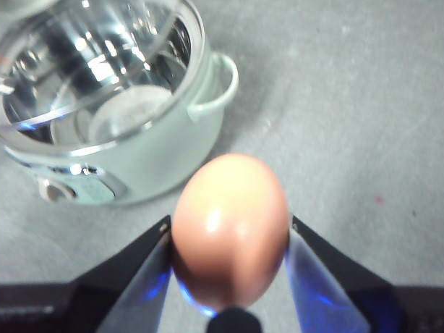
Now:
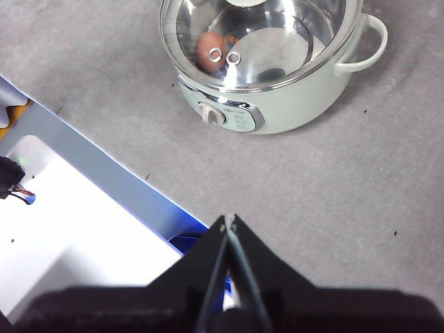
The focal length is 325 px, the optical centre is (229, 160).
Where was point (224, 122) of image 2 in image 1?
[74, 196]
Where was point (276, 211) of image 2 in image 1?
hidden
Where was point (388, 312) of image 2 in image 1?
on the gripper
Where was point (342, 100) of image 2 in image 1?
[219, 149]
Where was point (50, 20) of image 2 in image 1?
out of view
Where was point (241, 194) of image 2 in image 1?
hidden
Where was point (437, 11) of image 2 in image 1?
[296, 51]
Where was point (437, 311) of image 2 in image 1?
on the gripper
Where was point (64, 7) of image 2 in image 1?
out of view
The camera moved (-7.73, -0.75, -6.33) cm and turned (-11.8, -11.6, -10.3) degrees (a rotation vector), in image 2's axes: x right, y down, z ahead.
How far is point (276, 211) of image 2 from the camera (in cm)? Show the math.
Same point in image 1: hidden, so can't triangulate
Depth by eye ≈ 43.9 cm
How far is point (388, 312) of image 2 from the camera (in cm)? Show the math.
Same point in image 1: it moves with the camera, so can't triangulate
Depth by eye ≈ 5.3 cm
